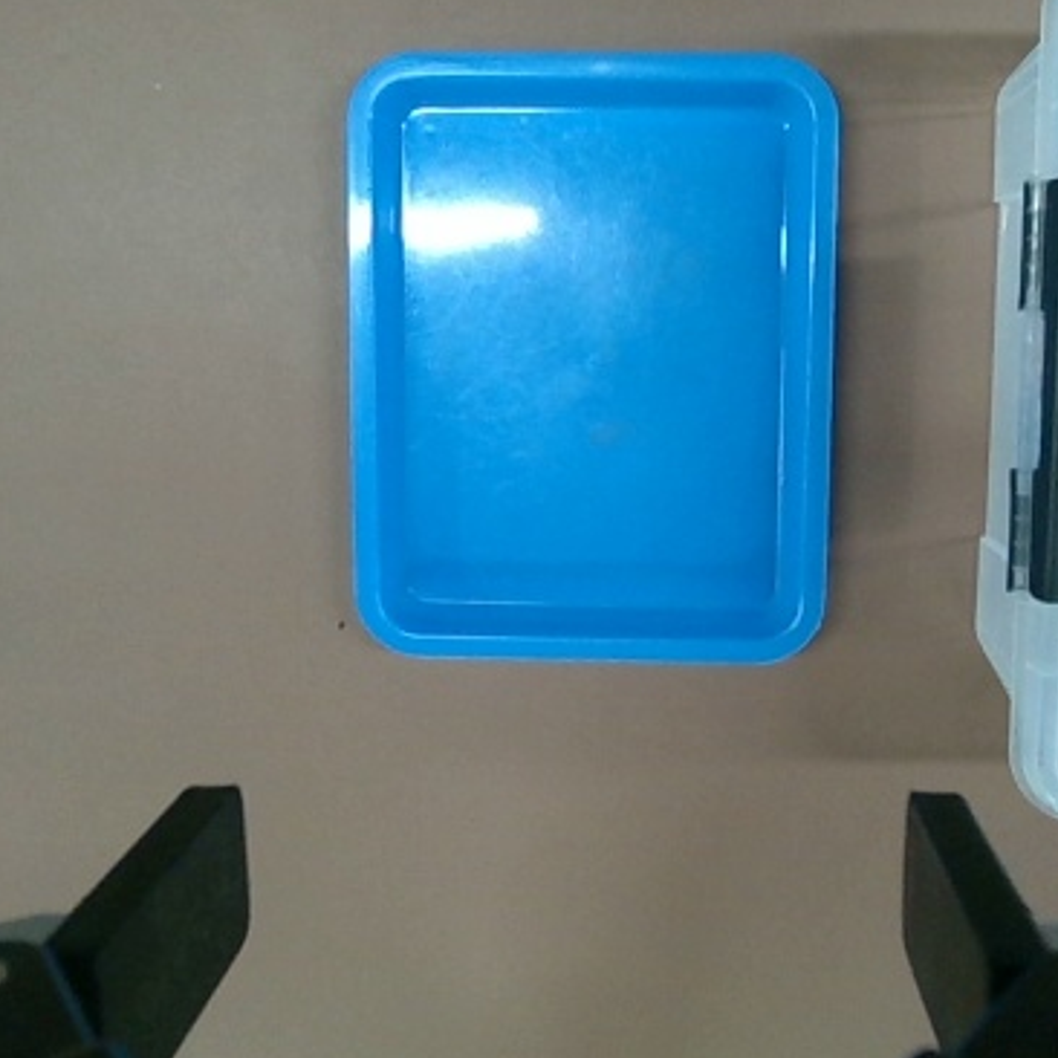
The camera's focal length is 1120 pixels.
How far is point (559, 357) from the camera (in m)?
0.642
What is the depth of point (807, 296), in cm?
61.4
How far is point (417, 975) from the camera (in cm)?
68.8
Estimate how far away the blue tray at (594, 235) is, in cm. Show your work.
Physical size ≈ 33.1 cm
Edges: (592, 56), (592, 657)
Size in the image = 657 − 56 = 601 px
Distance = focal length × physical size / size in the image = 1120 × 33.1 / 601 = 61.7 cm
